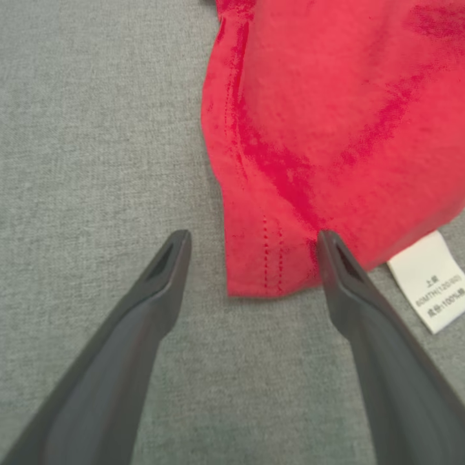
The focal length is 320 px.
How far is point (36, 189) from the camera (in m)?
0.13
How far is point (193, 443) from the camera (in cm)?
10.1
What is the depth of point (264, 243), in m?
0.11
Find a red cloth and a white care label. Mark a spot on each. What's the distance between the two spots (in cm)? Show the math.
Red cloth: pixel (372, 94), depth: about 13.3 cm
White care label: pixel (429, 276), depth: about 12.1 cm
Offset in the image plane: about 7.8 cm
Depth offset = 13.3 - 12.1 = 1.2 cm
Distance = sqrt(offset in the image plane^2 + depth offset^2) = sqrt(7.8^2 + 1.2^2) = 7.9 cm
